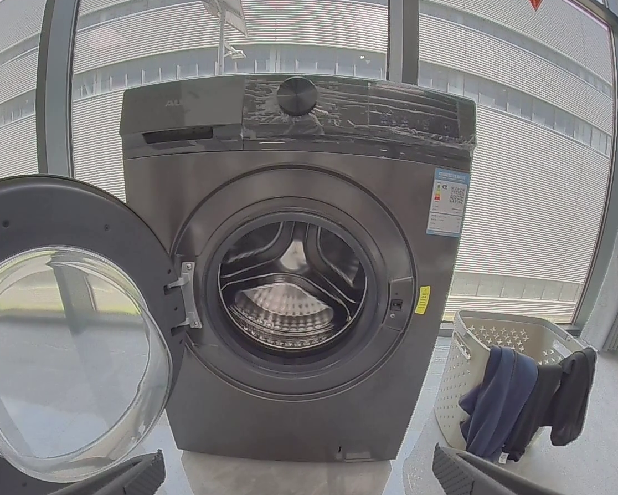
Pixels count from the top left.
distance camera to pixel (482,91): 1168mm
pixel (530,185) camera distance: 1289mm
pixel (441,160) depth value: 456mm
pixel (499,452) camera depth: 547mm
